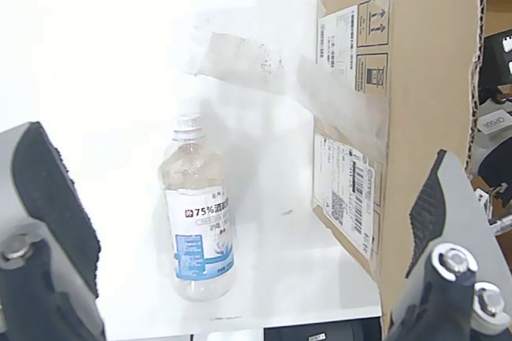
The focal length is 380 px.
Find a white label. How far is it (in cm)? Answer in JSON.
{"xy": [197, 214], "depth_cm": 35.1}
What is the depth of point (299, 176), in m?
0.426
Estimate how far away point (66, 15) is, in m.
0.355
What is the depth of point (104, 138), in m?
0.383
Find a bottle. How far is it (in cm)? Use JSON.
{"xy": [190, 174], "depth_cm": 35.1}
